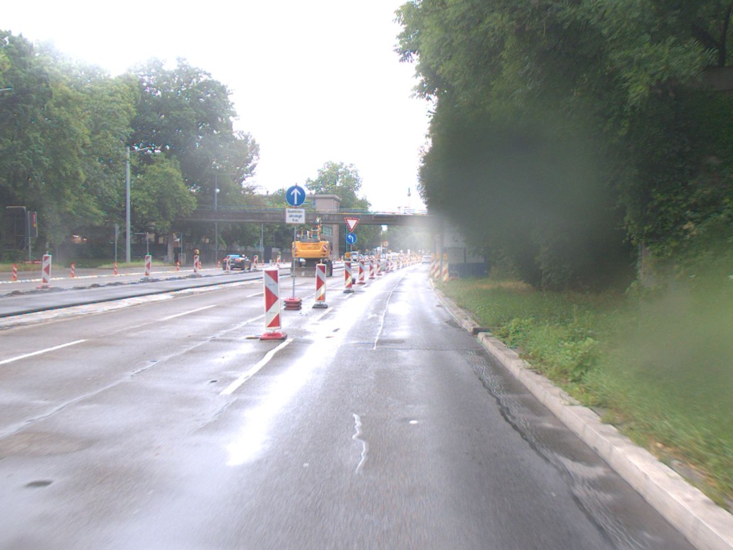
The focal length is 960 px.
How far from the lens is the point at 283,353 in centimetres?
1487

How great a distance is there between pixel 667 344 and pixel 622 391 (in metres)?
3.15

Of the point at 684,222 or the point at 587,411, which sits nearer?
the point at 587,411

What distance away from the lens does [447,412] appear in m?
9.36

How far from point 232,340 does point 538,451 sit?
1014 centimetres

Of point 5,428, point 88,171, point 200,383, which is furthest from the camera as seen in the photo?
point 88,171

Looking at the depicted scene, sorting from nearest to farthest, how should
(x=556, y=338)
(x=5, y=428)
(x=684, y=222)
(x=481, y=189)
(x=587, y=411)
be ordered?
(x=5, y=428) < (x=587, y=411) < (x=556, y=338) < (x=684, y=222) < (x=481, y=189)

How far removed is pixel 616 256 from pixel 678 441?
23.8 meters

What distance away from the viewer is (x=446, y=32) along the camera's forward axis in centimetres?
1675

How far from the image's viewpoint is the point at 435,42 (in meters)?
16.5

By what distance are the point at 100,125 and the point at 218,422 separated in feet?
227

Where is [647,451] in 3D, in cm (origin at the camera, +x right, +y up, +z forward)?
(204, -122, 686)

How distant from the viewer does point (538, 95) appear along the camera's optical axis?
1665cm

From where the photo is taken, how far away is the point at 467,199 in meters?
29.5

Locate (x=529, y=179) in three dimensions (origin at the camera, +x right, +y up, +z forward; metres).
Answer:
(4.48, 2.51, 25.99)

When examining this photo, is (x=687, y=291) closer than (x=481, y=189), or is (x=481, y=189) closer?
(x=687, y=291)

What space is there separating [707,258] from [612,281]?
1505 cm

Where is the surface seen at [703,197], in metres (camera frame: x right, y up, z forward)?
(5.46, 1.19, 15.19)

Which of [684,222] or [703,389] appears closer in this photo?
[703,389]

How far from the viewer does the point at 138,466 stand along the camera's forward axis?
23.0 ft

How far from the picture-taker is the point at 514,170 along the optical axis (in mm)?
26480

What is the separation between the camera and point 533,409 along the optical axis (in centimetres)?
962

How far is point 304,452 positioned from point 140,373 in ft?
17.6
